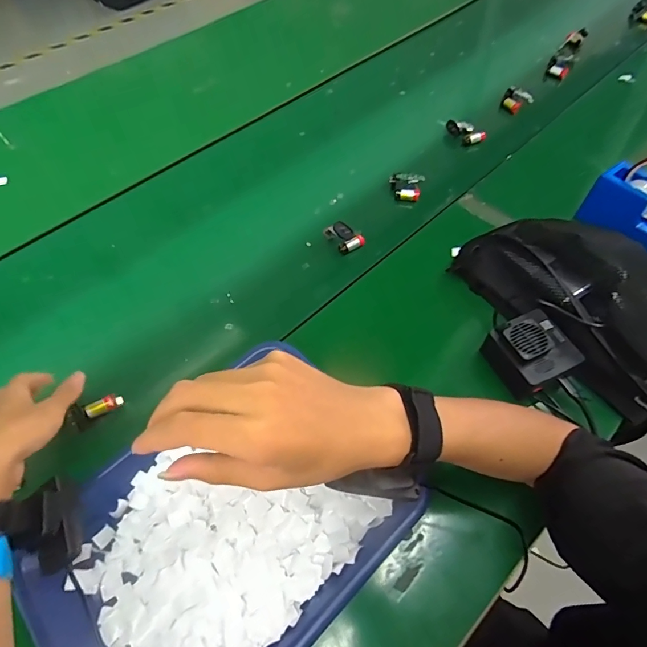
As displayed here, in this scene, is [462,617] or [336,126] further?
[336,126]

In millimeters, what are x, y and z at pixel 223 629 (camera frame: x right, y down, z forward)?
(-86, 262, 357)

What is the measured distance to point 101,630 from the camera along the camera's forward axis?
36.4cm

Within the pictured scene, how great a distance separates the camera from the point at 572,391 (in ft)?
1.49

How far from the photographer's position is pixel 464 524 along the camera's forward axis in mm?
408

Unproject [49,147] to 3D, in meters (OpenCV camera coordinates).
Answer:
(-0.495, -0.318, 0.756)

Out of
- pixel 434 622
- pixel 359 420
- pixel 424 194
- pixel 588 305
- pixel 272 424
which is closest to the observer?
pixel 272 424

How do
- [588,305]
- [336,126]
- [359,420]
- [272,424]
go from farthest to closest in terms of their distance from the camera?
[336,126]
[588,305]
[359,420]
[272,424]

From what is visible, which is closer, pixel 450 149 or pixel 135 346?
pixel 135 346

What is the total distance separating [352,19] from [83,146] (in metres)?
0.67

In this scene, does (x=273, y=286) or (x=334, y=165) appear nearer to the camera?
(x=273, y=286)

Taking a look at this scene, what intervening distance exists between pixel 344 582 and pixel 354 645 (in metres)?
0.06

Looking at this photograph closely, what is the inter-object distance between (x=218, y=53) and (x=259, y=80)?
11.1 cm

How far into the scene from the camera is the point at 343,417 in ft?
0.84

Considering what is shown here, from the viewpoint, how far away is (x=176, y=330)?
55.5cm

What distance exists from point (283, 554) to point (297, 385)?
0.23 m

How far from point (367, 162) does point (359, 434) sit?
58.4cm

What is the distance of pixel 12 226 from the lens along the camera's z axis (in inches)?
26.78

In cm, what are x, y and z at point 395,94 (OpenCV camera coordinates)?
(14.3, -45.5, 83.2)

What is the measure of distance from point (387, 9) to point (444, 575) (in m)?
1.17

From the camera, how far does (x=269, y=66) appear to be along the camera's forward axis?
85.5 cm

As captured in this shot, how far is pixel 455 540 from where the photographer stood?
402 mm

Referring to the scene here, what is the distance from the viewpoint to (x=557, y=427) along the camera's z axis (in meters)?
0.36
